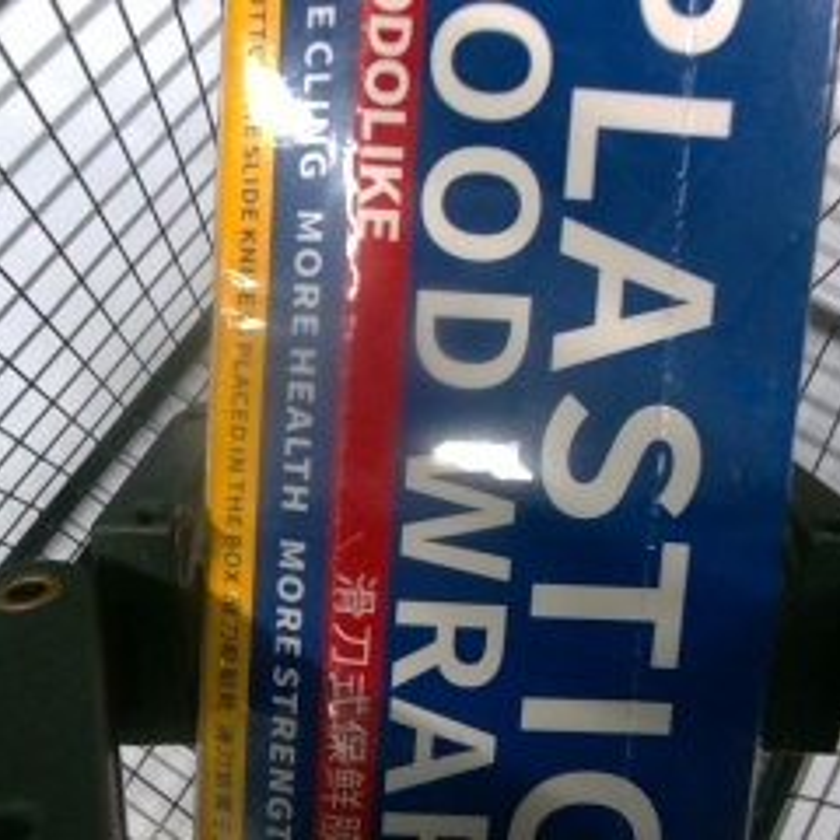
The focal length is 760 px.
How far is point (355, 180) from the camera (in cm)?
6.0
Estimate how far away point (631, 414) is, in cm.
6.3
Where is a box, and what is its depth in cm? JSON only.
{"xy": [544, 421], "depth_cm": 6.3}
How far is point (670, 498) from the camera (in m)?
0.06
